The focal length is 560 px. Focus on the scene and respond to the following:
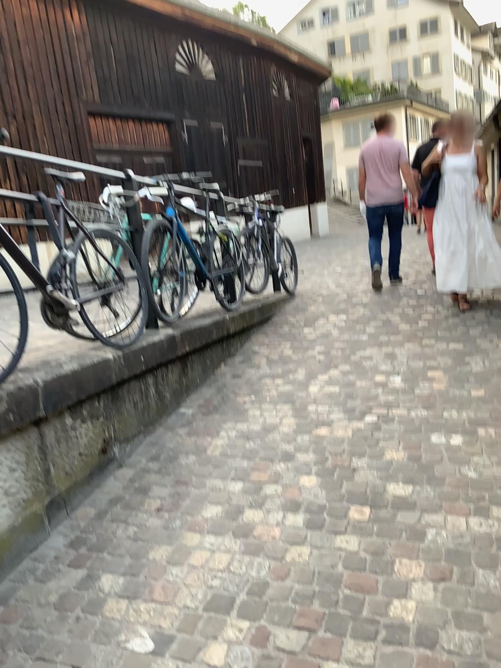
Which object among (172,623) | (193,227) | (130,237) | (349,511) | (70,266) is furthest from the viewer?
(193,227)

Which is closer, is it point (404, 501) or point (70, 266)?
point (404, 501)

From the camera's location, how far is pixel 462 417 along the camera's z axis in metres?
3.03

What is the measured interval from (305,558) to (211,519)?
49cm

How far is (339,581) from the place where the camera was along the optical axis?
1.97 meters

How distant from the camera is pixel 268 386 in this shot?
379 cm

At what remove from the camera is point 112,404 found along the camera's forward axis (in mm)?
2967

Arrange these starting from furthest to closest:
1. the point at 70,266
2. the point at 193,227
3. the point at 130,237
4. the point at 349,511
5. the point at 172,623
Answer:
the point at 193,227, the point at 130,237, the point at 70,266, the point at 349,511, the point at 172,623

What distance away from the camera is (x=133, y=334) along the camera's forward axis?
3209 millimetres

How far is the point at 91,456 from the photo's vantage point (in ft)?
9.18

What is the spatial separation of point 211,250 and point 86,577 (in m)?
3.14

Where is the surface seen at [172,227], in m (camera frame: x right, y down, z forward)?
(-0.55, -0.73, 3.86)

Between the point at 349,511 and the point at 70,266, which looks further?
the point at 70,266

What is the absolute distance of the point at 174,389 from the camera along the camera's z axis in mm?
3688

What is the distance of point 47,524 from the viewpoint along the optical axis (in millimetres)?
2463

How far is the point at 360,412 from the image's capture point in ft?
10.6

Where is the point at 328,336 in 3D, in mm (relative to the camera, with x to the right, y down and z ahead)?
(650, 39, 4684)

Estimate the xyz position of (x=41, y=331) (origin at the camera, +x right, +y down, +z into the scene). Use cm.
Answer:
(-134, 0, 355)

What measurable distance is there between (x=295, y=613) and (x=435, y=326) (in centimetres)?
328

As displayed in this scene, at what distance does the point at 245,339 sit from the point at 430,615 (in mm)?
3260

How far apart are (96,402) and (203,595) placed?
3.95 ft

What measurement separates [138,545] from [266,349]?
244cm
